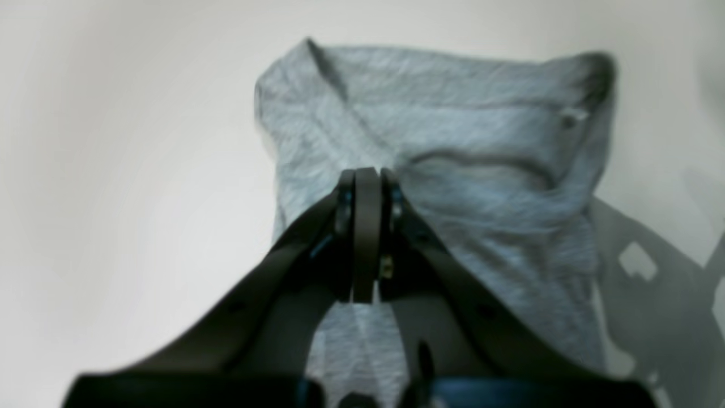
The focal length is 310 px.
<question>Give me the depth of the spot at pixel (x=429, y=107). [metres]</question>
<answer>0.213 metres</answer>
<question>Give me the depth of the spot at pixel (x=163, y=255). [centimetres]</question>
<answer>17.9 centimetres</answer>
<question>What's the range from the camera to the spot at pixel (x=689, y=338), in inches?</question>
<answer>7.1 inches</answer>
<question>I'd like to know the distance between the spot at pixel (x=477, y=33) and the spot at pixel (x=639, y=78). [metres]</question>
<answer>0.131 metres</answer>
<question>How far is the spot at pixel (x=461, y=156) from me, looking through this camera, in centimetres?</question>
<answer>20.0 centimetres</answer>
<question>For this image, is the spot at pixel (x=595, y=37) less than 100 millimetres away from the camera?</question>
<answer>no</answer>
